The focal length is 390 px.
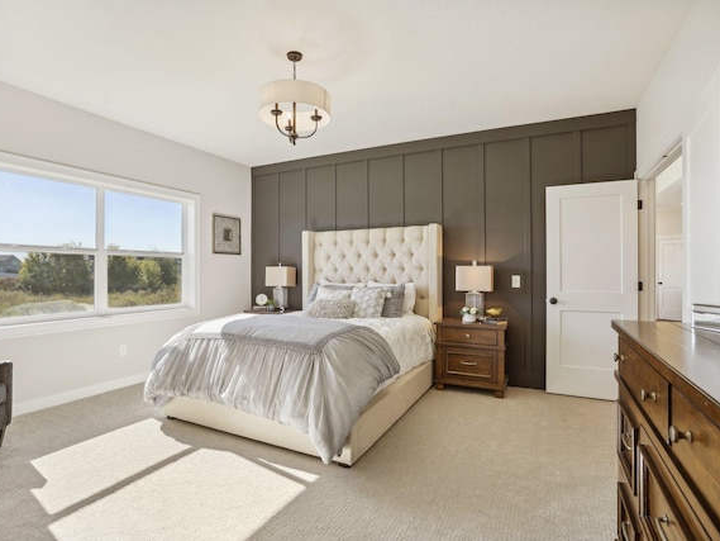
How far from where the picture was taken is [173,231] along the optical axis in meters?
4.76

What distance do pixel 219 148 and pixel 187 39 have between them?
2.39 meters

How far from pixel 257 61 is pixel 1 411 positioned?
293 cm

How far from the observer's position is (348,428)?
233 cm

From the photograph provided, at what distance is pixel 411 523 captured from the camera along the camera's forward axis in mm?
1881

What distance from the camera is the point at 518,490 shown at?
215cm

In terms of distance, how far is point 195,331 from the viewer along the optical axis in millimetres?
3065

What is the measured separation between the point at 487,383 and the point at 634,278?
1.63 metres

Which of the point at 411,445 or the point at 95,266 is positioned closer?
the point at 411,445

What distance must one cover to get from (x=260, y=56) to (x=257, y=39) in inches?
7.8

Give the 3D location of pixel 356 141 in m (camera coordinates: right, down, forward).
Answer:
(-0.05, -1.52, 4.59)

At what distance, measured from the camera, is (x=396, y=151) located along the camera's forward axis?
4672 mm

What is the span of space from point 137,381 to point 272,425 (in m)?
2.36

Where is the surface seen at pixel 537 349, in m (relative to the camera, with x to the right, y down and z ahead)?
(1.82, 0.81, 4.02)

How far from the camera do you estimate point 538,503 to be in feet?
6.68

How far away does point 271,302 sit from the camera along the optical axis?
5.38 meters

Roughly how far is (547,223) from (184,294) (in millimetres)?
4257

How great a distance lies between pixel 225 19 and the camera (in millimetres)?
2327

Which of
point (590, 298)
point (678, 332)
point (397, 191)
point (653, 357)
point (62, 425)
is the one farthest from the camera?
point (397, 191)

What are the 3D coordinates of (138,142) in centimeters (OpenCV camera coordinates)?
(-239, -138, 417)

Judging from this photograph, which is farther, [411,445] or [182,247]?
[182,247]

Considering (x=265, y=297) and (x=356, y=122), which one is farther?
(x=265, y=297)

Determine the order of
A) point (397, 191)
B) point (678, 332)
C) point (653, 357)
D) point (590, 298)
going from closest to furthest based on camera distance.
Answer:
point (653, 357) → point (678, 332) → point (590, 298) → point (397, 191)
